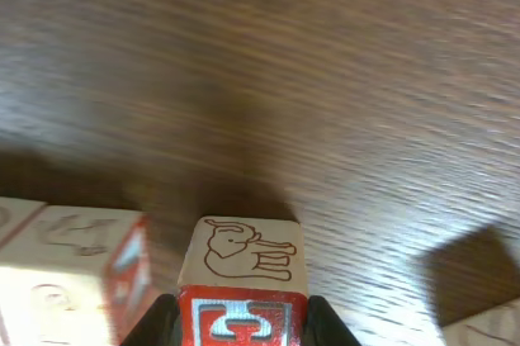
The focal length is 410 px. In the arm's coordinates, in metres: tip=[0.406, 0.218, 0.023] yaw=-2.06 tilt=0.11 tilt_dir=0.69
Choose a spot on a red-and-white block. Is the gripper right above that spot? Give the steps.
Red-and-white block: pixel (241, 279)
Where the gripper would land: (239, 317)
Gap right in the image ≈ 0.001 m
Gap up in the image ≈ 0.011 m
Image right, in the arm's axes = (cos(yaw), sin(yaw)) = (cos(-2.06), sin(-2.06)) = (-0.470, -0.883)
Image up, in the arm's axes = (-sin(yaw), cos(yaw)) = (0.883, -0.470)
Move = gap right × image right + gap up × image up = 0.001 × (-0.470, -0.883) + 0.011 × (0.883, -0.470) = (0.009, -0.006) m
Target = tip + move = (0.406, 0.218) + (0.009, -0.006) = (0.415, 0.212) m
Length of the move = √(0.009² + (-0.006)²) = 0.011 m
Lined up (within 0.02 m)? 0.011 < 0.02, so yes
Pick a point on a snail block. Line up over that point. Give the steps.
Snail block: pixel (70, 270)
Where the gripper would land: (239, 317)
Gap right in the image ≈ -0.040 m
Gap up in the image ≈ 0.008 m
Image right, in the arm's axes = (cos(yaw), sin(yaw)) = (cos(-2.06), sin(-2.06)) = (-0.470, -0.883)
Image up, in the arm's axes = (-sin(yaw), cos(yaw)) = (0.883, -0.470)
Move = gap right × image right + gap up × image up = -0.040 × (-0.470, -0.883) + 0.008 × (0.883, -0.470) = (0.026, 0.032) m
Target = tip + move = (0.406, 0.218) + (0.026, 0.032) = (0.432, 0.250) m
Length of the move = √(0.026² + 0.032²) = 0.041 m
Lined up already (within 0.02 m)? 0.041 ≥ 0.02, so no
